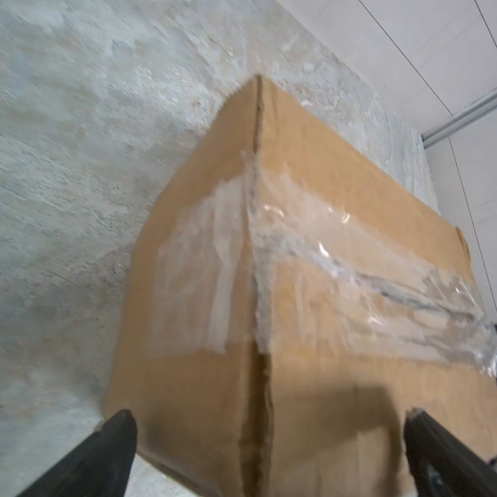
Lateral offset direction of the box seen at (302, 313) relative to the TCP: left or right?
Options: left | right
right
Vertical misalignment, gripper frame, to the box: how much and which way?
Options: down by 1.6in | up by 1.6in
up by 1.6in
